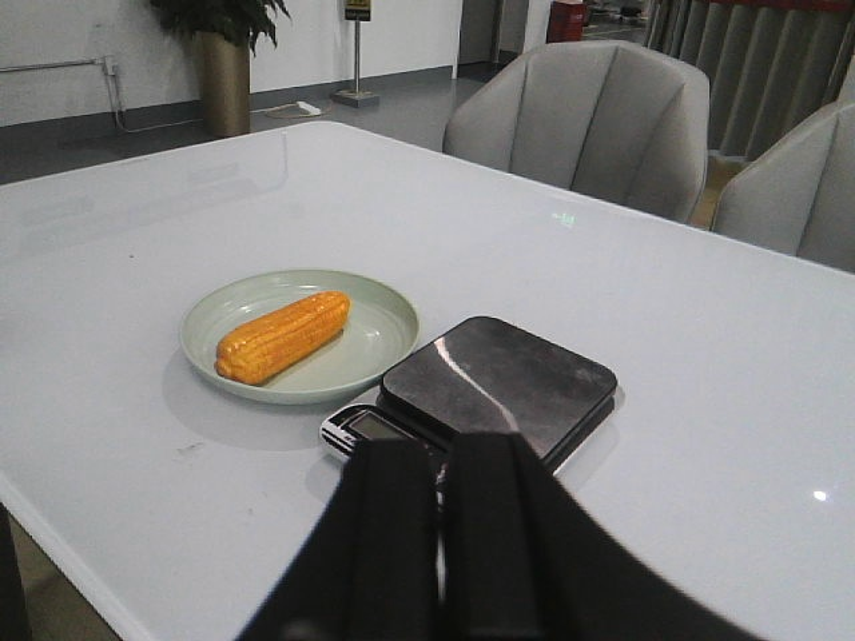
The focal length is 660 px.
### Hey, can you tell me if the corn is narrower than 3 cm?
No

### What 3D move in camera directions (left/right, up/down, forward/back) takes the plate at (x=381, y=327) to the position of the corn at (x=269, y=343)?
Left 8.0 cm, down 0.9 cm and back 8.8 cm

